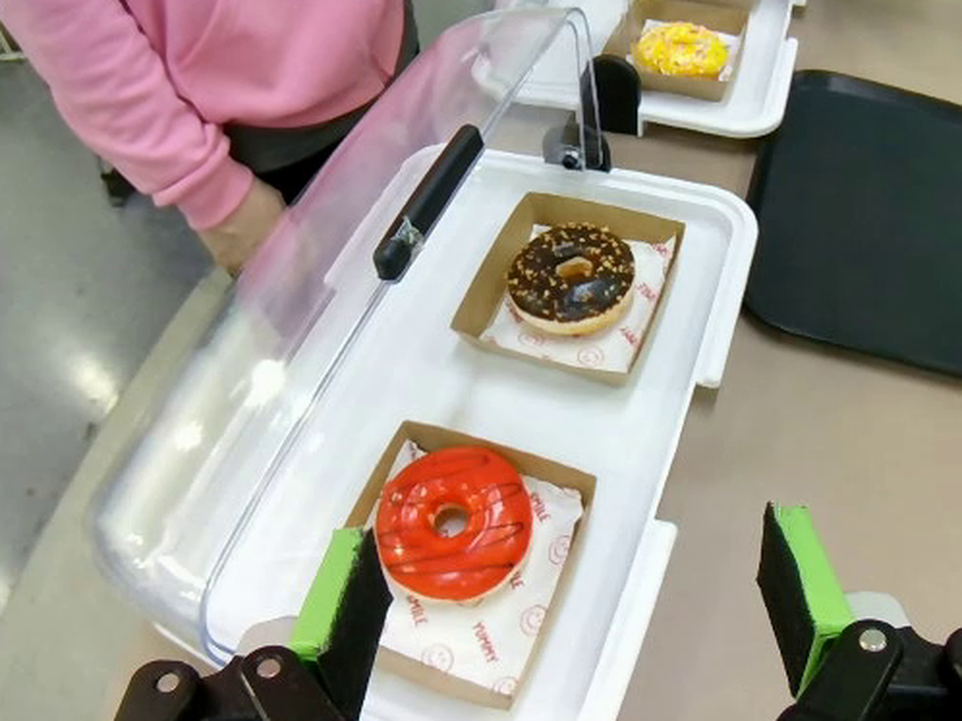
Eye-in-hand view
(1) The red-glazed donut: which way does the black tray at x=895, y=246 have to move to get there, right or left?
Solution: left
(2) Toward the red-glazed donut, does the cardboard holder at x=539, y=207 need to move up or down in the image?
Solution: down
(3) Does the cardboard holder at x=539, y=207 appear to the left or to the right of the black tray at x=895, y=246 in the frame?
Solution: left
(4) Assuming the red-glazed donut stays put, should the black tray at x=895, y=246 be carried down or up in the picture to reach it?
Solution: down
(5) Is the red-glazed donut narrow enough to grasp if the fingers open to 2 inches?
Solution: no
